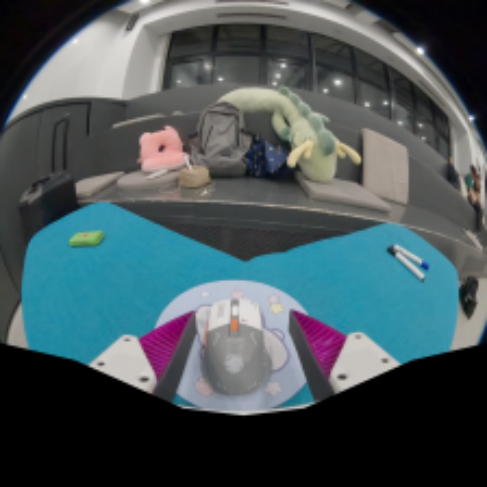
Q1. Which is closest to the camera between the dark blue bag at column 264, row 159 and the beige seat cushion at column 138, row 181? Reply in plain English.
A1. The nearer one is the beige seat cushion.

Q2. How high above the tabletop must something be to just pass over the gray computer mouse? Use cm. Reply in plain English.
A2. It reaches 4.5 cm.

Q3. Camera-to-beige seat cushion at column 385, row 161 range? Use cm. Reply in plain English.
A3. Roughly 94.1 cm.

